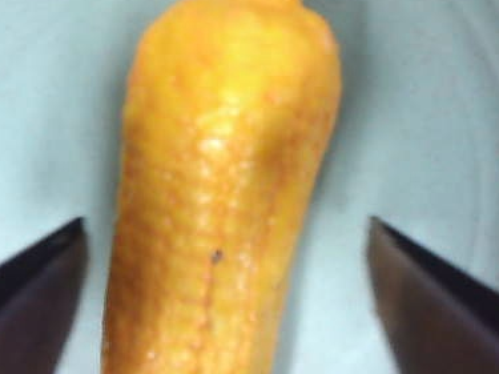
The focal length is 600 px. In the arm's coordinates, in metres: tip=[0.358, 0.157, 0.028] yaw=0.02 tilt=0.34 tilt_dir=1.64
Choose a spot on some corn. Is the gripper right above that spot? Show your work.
Corn: at (218, 213)
Spot straight below the gripper: (228, 232)
Gap right in the image ~ -0.002 m
Gap up in the image ~ 0.009 m
Image right, in the arm's axes = (cos(yaw), sin(yaw)) = (cos(0.02), sin(0.02)) = (1.000, 0.020)
Image up, in the arm's axes = (-sin(yaw), cos(yaw)) = (-0.020, 1.000)
Move = gap right * image right + gap up * image up = -0.002 * (1.000, 0.020) + 0.009 * (-0.020, 1.000) = (-0.002, 0.009) m
Target = tip + move = (0.358, 0.157) + (-0.002, 0.009) = (0.356, 0.166) m
Distance to move = sqrt((-0.002)**2 + 0.009**2) = 0.009 m
Lined up (within 0.02 m)? 0.009 < 0.02, so yes
